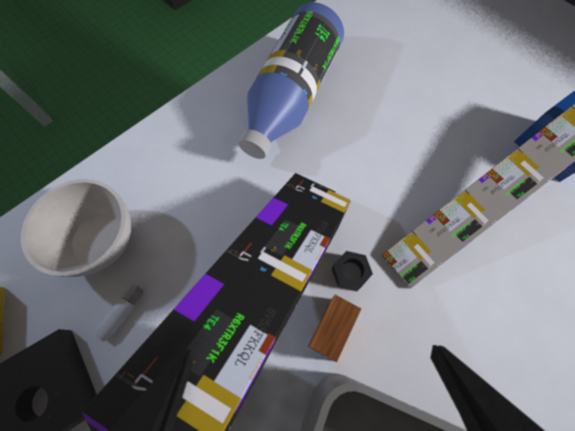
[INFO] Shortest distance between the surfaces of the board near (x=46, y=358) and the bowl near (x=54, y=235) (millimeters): 45mm
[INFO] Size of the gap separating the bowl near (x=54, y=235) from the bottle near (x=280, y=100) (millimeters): 121mm
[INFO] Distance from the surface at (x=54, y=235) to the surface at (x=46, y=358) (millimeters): 110mm
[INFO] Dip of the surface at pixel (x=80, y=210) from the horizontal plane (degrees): 59°
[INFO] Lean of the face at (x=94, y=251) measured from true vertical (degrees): 90°
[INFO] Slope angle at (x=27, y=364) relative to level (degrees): 0°
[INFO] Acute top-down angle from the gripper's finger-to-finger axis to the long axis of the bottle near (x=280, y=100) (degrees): 65°
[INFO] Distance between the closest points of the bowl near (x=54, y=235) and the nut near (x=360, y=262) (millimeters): 188mm
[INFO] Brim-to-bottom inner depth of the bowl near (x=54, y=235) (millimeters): 41mm
